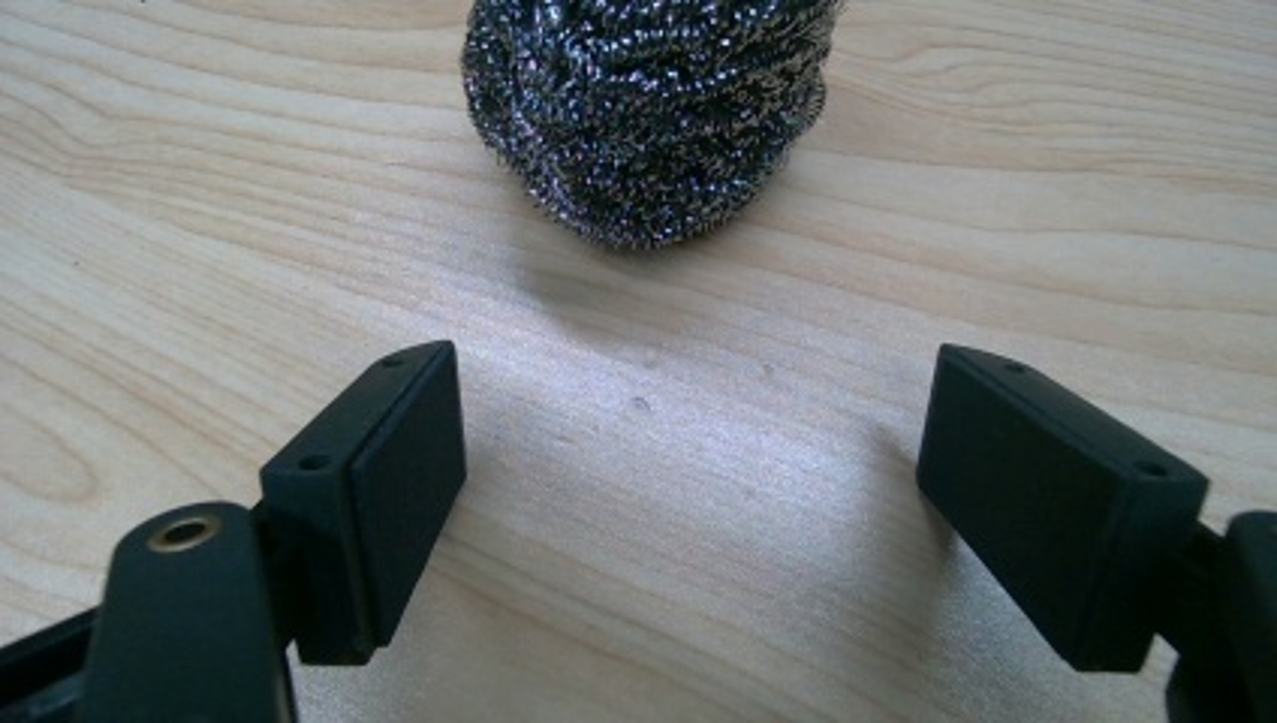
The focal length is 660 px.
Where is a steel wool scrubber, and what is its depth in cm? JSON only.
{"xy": [646, 100], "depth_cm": 9.3}
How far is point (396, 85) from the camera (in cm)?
14.6
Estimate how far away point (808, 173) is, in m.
0.134
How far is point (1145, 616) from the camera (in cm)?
6.4
